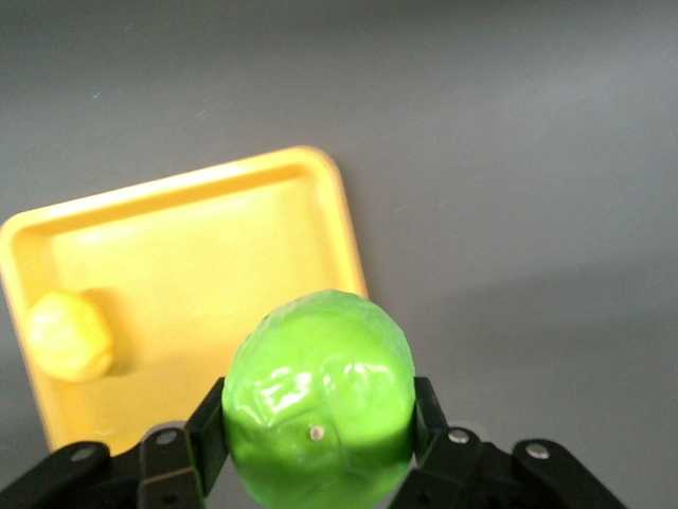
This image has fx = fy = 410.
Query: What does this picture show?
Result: A black gripper holds a shiny green round object near a yellow tray with a lumpy yellow object in it, on a grey surface.
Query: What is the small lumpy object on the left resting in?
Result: In the yellow tray.
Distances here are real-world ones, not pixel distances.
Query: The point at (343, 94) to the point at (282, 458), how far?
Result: 34.4 centimeters
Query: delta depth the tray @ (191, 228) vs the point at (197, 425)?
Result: 28.5 centimeters
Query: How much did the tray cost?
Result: The photo can't show what the tray cost.
